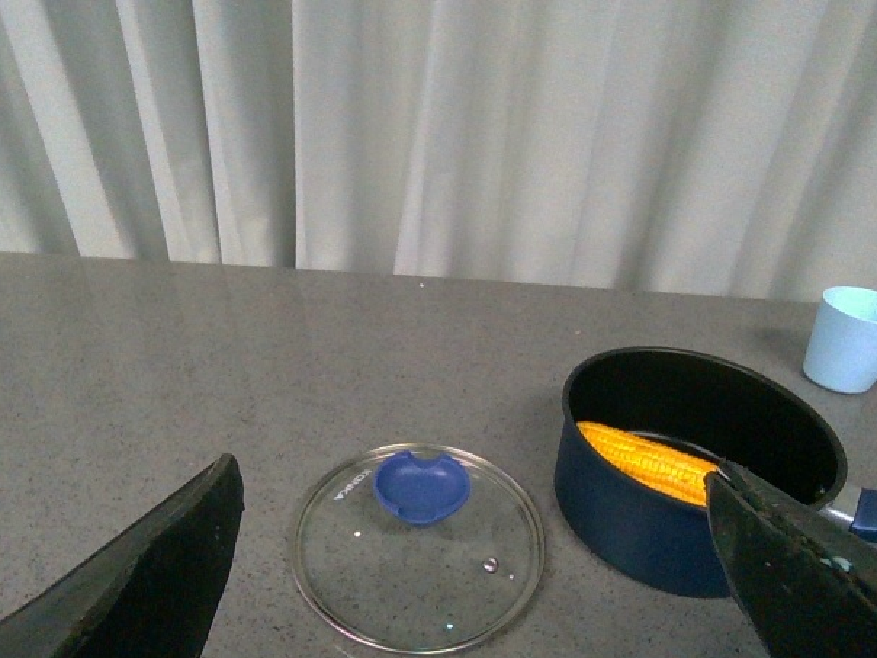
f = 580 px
Q: How far apart sideways are the gripper tips and the corn near (648,459), and in what direction?
A: Seen from the wrist camera, the corn near (648,459) is offset from the fingertips by 14.1 cm to the right.
Q: Along the gripper's axis, how far is the pot near (649,525) ahead of the jaws?
A: Only counting the approach direction, the pot near (649,525) is forward of the fingertip plane by 16.4 cm.
Q: To get my fingers lined up with the pot near (649,525), which way and how far do I move sideways?
A: The lateral move that lines the hand up with the pot near (649,525) is 12.7 cm to the right.
Q: Seen from my wrist camera, is the pot near (649,525) above or below my line, and how far?
A: To line the gripper up with the pot near (649,525) in its own frame, it must move 18.2 cm down.
Q: how far forward along the approach axis is the corn near (648,459) relative to the finger tips
A: Depth-wise, along the approach, the corn near (648,459) lies in front of the fingers by 21.0 cm.
